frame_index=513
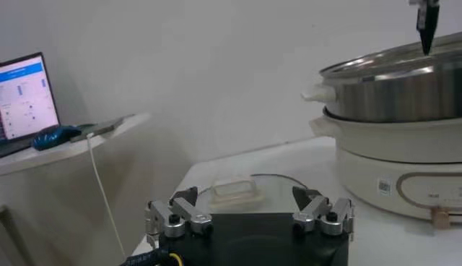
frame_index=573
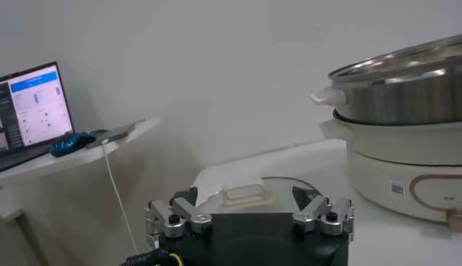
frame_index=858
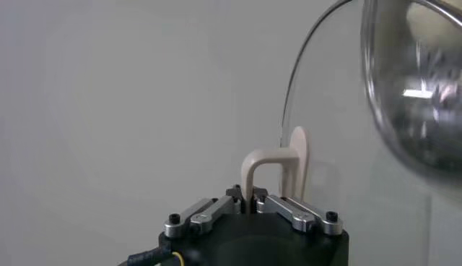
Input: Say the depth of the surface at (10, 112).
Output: about 70.5 centimetres
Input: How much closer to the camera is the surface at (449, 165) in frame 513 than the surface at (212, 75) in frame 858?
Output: 28.9 centimetres
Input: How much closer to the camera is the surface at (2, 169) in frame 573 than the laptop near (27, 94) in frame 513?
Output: 20.9 centimetres
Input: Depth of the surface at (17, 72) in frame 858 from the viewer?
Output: about 67.1 centimetres
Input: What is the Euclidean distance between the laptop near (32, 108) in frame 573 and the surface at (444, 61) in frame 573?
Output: about 101.1 centimetres
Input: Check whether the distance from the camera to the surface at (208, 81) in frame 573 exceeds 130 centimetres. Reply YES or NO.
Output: NO
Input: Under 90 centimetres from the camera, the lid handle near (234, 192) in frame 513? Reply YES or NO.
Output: YES
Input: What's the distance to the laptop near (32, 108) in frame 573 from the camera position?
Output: about 76.5 centimetres
